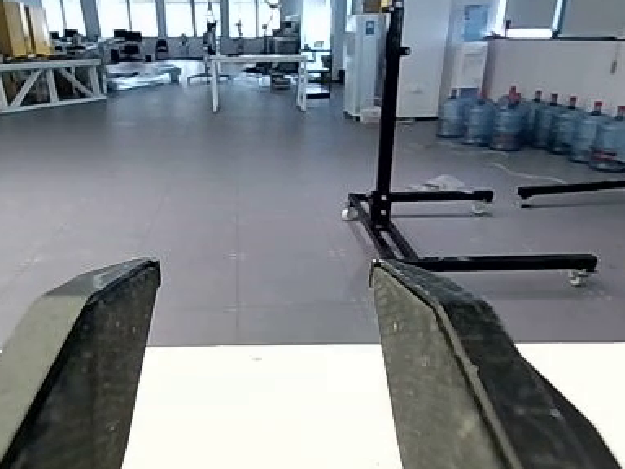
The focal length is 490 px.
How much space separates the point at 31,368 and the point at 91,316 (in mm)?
11

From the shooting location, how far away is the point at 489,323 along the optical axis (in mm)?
72

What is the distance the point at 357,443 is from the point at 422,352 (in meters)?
0.315

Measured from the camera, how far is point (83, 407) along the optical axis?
65 millimetres

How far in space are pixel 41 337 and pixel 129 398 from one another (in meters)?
0.025

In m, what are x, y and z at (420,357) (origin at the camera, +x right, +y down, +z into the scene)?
(0.016, 0.019, 0.077)

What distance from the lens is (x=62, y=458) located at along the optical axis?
5.9 centimetres

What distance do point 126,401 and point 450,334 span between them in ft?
0.176

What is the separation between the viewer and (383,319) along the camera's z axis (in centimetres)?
9.6

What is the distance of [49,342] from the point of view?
0.063m

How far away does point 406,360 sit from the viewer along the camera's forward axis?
0.084 meters

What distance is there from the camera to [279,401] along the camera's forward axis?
39.8cm

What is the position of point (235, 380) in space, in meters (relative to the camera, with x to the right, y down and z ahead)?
(-0.067, 0.125, 0.419)

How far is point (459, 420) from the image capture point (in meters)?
0.063

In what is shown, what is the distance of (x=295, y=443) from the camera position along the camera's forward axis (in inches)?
14.13

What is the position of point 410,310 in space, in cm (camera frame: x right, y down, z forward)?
(1.6, 1.2, 8.1)
